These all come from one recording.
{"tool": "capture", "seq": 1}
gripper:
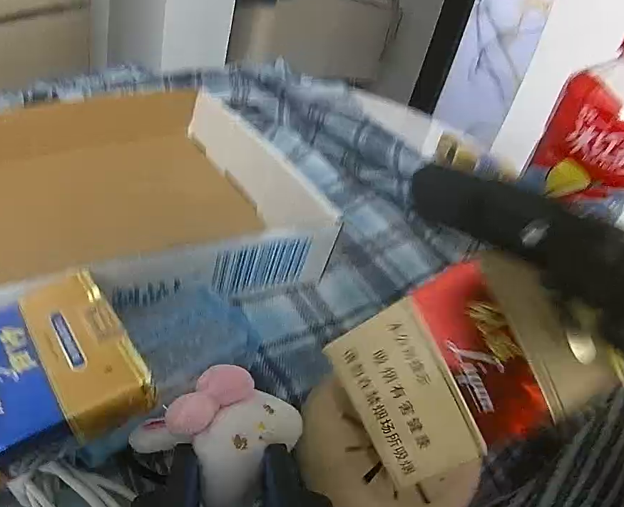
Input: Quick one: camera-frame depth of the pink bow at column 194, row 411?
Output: About 114 millimeters.
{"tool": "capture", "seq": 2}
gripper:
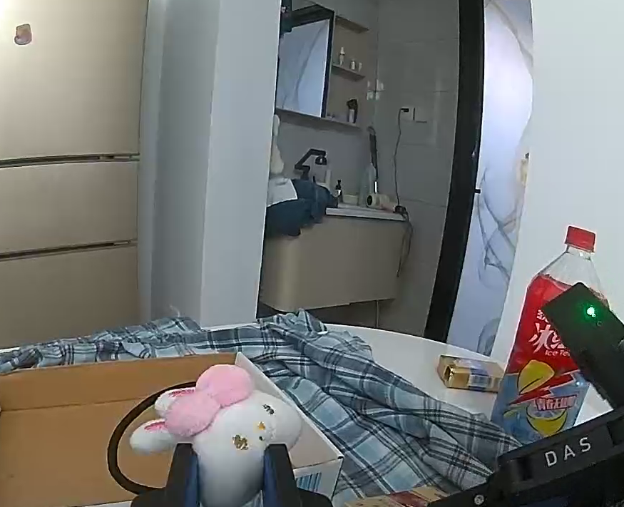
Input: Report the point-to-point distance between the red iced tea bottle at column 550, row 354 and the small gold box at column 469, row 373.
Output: About 151 millimeters.
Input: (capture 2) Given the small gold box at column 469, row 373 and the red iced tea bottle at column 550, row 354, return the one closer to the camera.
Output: The red iced tea bottle.
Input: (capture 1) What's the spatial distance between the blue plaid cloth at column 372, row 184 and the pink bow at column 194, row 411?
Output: About 242 millimeters.
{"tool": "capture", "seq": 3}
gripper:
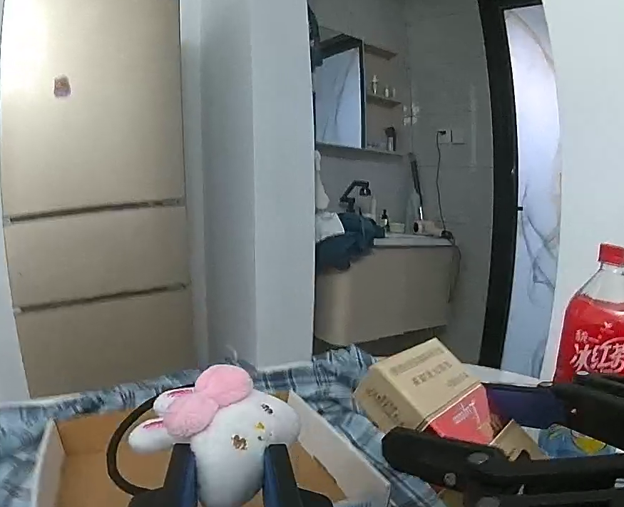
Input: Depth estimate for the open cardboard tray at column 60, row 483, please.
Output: About 283 millimeters.
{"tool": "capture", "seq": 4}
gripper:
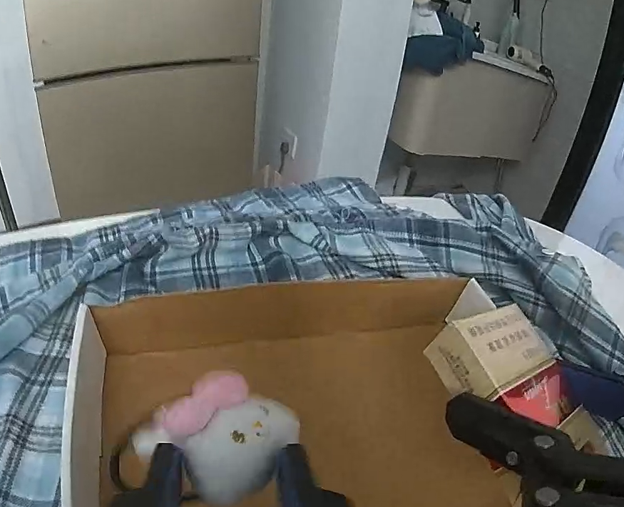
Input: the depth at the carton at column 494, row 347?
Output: About 162 millimeters.
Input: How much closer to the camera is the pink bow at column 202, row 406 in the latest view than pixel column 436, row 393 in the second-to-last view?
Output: 65 millimeters.
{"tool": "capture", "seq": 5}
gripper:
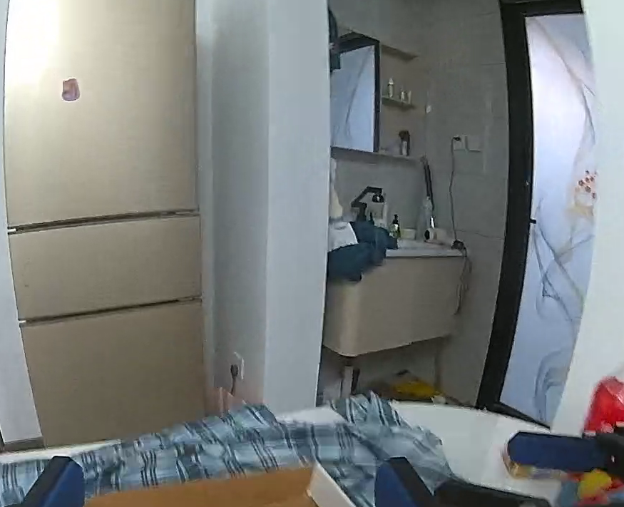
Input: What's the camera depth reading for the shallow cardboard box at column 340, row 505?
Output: About 350 millimeters.
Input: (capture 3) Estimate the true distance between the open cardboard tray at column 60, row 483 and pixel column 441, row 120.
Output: About 2353 millimeters.
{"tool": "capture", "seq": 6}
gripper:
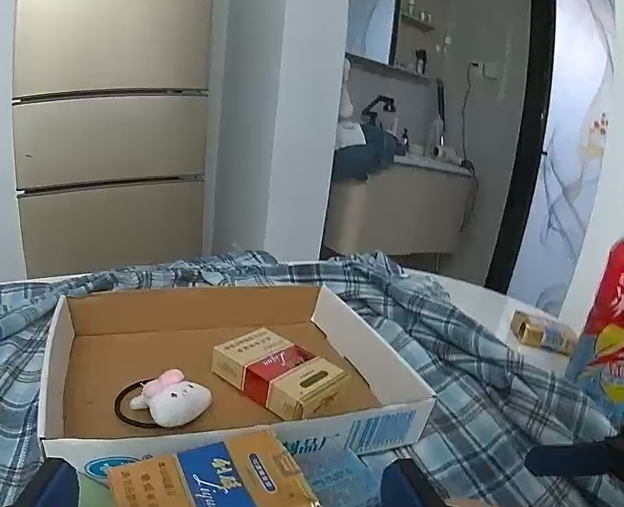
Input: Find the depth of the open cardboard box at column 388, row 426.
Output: About 257 millimeters.
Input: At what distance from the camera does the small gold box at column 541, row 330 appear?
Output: About 470 millimeters.
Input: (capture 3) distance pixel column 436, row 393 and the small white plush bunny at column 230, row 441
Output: About 106 millimeters.
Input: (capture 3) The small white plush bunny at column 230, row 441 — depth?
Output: About 108 millimeters.
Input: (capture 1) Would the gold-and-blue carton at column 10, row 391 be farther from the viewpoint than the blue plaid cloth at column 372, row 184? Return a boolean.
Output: False
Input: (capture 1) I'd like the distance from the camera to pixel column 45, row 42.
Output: About 856 millimeters.
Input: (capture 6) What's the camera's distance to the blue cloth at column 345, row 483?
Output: About 204 millimeters.
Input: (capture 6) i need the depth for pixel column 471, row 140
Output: About 2137 millimeters.
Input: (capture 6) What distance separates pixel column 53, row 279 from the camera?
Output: About 447 millimeters.
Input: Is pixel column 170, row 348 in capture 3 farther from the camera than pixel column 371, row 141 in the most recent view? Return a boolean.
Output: False
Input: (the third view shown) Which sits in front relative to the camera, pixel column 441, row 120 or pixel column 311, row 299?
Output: Pixel column 311, row 299.
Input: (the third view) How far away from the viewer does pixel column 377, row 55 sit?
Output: About 2225 millimeters.
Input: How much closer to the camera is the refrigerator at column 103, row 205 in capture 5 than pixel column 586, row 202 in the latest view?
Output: 643 millimeters.
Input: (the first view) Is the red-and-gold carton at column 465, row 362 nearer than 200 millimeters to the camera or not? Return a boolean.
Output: True
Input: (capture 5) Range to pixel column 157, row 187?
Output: About 1112 millimeters.
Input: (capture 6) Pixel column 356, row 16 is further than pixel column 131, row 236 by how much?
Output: About 901 millimeters.
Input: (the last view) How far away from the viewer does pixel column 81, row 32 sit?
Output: About 895 millimeters.
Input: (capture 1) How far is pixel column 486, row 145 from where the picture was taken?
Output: About 1864 millimeters.
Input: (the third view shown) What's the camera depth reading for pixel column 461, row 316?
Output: About 2196 millimeters.
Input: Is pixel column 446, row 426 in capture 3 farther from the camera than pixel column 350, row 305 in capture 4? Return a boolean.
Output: False
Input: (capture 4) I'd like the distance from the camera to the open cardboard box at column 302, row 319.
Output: About 252 millimeters.
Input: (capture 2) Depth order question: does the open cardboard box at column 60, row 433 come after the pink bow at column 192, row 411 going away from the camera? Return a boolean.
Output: True
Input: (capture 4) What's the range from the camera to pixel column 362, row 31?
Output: About 1142 millimeters.
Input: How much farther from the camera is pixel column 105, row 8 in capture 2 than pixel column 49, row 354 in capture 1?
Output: 867 millimeters.
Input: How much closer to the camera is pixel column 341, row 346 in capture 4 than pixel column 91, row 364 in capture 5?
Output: 798 millimeters.
